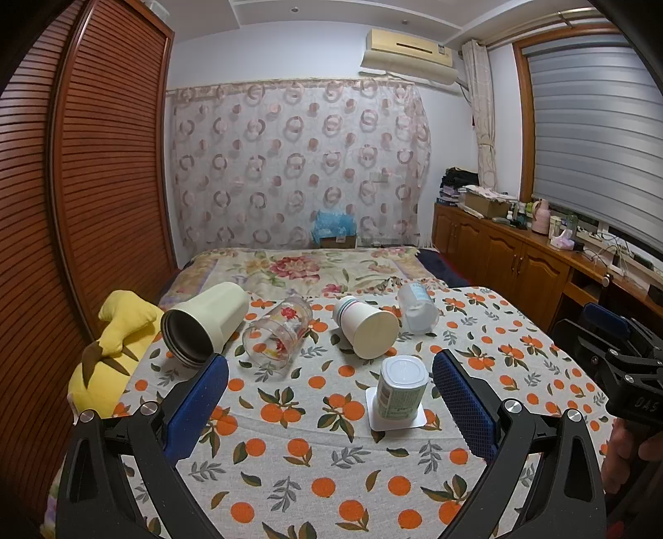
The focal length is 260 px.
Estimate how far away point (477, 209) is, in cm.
167.7
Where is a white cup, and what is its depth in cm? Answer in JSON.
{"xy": [369, 328], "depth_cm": 31.3}
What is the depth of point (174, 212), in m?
1.95
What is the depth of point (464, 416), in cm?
7.5
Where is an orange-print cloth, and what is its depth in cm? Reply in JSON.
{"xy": [289, 452], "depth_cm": 20.4}
